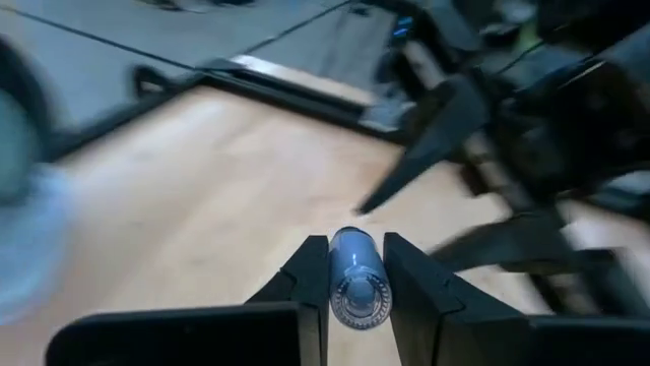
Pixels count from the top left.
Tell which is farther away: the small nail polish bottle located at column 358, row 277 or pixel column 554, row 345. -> small nail polish bottle located at column 358, row 277
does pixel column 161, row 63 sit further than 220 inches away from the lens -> No
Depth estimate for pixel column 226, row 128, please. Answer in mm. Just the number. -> 464
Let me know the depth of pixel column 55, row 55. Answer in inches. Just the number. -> 87.4
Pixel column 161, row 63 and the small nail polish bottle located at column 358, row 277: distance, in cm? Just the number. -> 289.5
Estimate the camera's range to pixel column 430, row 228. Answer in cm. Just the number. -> 38.5
